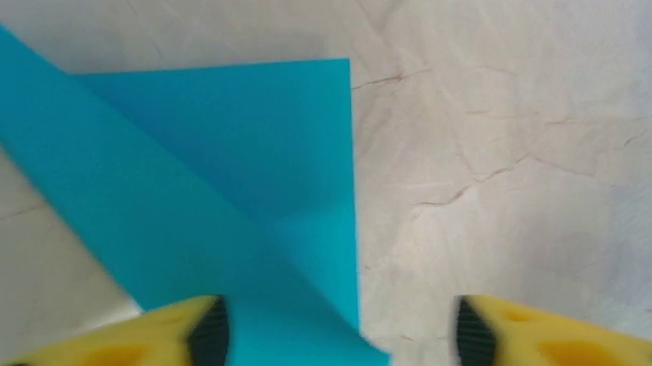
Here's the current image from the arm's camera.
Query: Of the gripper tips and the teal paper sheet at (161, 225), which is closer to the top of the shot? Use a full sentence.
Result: The teal paper sheet at (161, 225) is nearer the top of the shot than the gripper tips.
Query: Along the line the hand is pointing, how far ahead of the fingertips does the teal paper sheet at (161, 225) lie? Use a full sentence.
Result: Along the gripper's pointing direction, the teal paper sheet at (161, 225) lies ahead of the fingertips by 0.014 meters.
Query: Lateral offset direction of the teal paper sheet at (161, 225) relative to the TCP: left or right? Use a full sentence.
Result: Horizontally, the teal paper sheet at (161, 225) is offset from the gripper to the left.
